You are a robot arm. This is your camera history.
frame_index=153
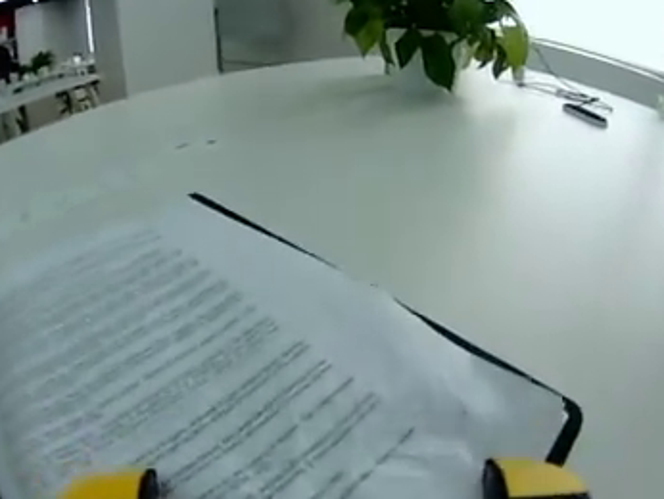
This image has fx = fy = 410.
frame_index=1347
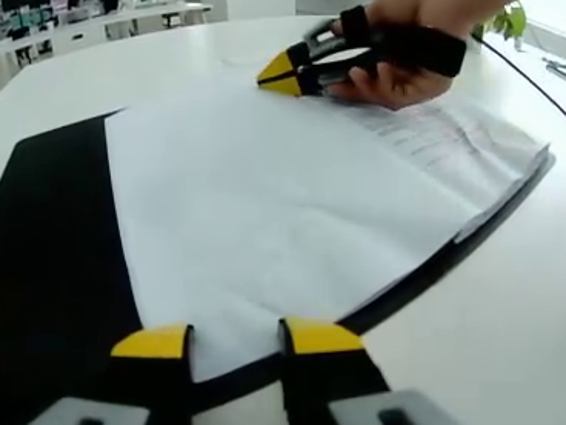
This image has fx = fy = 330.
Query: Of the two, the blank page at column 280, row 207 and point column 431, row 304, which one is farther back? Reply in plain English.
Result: Looking at the blank page at column 280, row 207 and point column 431, row 304, the one further back is the blank page at column 280, row 207.
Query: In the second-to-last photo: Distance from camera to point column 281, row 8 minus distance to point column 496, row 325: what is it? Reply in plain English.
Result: Along the optical axis, point column 281, row 8 is offset behind point column 496, row 325 by 2.55 metres.
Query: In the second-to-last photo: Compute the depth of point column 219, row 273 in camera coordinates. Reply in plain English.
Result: The distance between the lens and point column 219, row 273 is 0.22 metres.
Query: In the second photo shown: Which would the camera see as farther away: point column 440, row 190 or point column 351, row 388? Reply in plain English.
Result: For point column 440, row 190 versus point column 351, row 388, the deeper object is point column 440, row 190.
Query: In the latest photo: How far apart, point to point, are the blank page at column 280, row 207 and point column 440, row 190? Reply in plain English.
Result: Taking depth into account, the blank page at column 280, row 207 and point column 440, row 190 are 0.10 metres apart.
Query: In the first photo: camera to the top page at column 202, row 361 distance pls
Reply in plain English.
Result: The camera sees the top page at column 202, row 361 at a depth of 0.16 metres.
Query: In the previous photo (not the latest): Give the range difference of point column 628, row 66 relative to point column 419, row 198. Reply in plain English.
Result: Point column 628, row 66 is more remote from the camera than point column 419, row 198 by 1.17 metres.
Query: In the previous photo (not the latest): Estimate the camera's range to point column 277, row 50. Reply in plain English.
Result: Point column 277, row 50 has a depth from the camera of 2.95 metres.
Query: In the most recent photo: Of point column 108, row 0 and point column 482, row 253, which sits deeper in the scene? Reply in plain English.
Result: Between point column 108, row 0 and point column 482, row 253, the object deeper in the scene is point column 108, row 0.
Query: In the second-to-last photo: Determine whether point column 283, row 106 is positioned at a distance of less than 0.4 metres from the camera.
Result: no
